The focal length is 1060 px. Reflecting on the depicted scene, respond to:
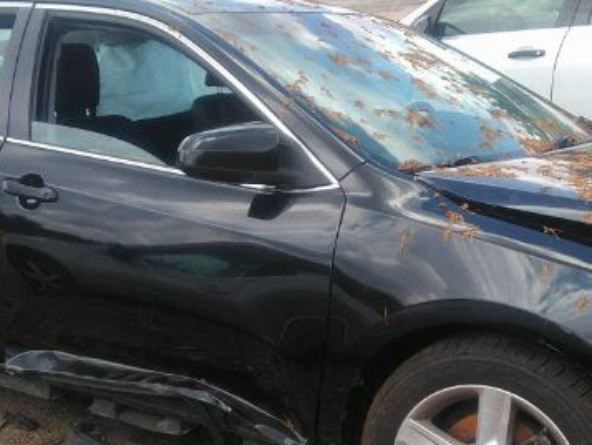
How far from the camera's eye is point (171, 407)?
11.0ft

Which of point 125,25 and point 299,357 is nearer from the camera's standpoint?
point 299,357

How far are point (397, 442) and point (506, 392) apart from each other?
1.21ft

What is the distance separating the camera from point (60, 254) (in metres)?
3.43

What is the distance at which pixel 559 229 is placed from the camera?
2.80m

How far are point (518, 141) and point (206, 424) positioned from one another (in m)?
1.40

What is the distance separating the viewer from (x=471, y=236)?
9.20 feet

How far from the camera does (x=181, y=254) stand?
3200 millimetres

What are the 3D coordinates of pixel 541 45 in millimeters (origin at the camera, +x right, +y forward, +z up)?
(1409, 6186, 1005)

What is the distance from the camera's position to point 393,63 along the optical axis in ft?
12.5

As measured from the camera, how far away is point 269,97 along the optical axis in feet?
10.7

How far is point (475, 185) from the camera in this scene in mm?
3003

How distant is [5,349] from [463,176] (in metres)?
1.74

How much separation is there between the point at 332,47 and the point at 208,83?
48 cm

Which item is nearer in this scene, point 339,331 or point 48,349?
point 339,331

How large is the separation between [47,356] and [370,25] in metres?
1.76

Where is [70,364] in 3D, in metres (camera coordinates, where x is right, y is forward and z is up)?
(-0.75, 3.53, -0.48)

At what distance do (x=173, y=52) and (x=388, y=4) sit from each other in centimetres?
2148

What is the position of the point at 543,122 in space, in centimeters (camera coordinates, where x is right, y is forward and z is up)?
(90, 392, 36)

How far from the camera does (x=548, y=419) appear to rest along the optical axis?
2.65 m

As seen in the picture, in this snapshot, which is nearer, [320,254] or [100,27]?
[320,254]
